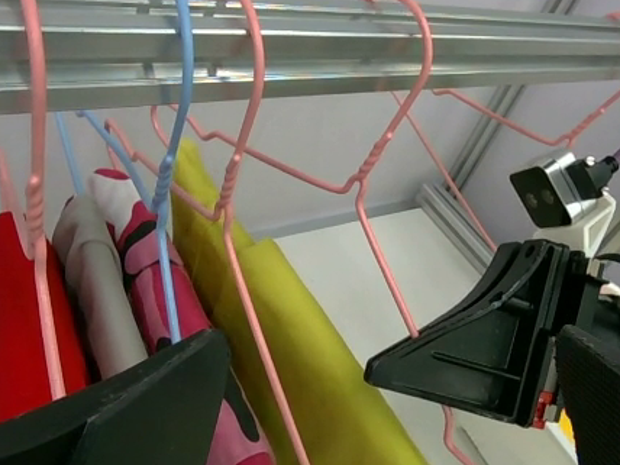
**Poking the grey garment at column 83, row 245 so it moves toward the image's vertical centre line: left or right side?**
Left.

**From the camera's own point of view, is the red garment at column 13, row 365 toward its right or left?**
Left.

